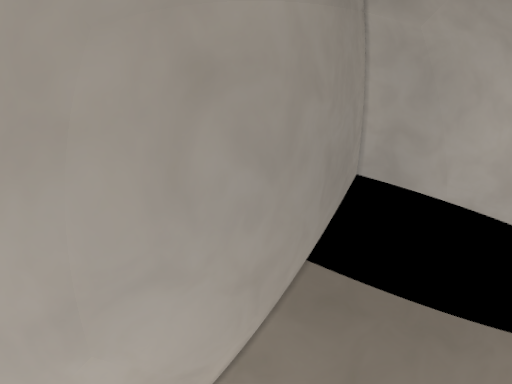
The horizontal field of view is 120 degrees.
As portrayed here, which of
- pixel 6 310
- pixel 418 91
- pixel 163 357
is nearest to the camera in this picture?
pixel 6 310

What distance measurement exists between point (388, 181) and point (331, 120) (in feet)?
4.43

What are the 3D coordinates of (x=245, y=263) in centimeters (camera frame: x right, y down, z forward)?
(-4.3, 29.4, 97.3)

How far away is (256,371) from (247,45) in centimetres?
154.3

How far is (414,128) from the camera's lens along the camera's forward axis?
181.1 cm

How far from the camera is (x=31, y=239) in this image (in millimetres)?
299

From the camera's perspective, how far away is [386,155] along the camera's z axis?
2139 mm

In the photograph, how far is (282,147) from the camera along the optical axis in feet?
3.12

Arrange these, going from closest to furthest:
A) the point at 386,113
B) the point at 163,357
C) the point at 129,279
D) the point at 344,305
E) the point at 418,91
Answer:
the point at 129,279 → the point at 163,357 → the point at 344,305 → the point at 418,91 → the point at 386,113

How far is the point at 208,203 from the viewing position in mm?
687

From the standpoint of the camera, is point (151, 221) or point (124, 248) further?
point (151, 221)

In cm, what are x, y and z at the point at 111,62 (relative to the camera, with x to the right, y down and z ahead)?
(-26.2, -23.5, 34.4)

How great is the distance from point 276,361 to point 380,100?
7.123ft

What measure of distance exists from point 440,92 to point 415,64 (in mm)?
311

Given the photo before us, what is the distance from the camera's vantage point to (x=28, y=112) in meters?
0.25

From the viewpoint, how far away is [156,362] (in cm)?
65.8

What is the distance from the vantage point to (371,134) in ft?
6.96

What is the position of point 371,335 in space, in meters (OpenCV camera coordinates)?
(0.705, 0.876, 1.192)

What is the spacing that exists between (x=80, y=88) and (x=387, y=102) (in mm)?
2206

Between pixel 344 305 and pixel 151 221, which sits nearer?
pixel 151 221

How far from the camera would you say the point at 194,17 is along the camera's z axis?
446 millimetres

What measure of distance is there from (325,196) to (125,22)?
61.43 inches

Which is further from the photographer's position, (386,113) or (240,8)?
(386,113)
